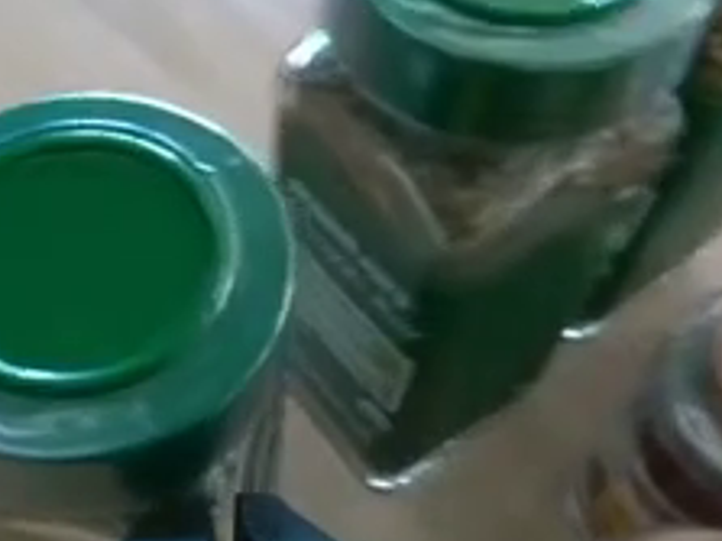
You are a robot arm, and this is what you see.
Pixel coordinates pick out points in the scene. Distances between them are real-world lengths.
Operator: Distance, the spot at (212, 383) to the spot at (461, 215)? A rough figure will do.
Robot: It comes to 0.06 m.
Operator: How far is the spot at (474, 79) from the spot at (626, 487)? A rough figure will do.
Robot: approx 0.09 m
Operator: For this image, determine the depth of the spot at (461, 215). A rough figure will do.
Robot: Maybe 0.14 m.
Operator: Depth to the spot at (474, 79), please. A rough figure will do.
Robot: About 0.12 m from the camera.
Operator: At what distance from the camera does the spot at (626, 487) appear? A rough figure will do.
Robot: Looks like 0.18 m.
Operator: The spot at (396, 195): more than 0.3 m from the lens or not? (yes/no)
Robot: No
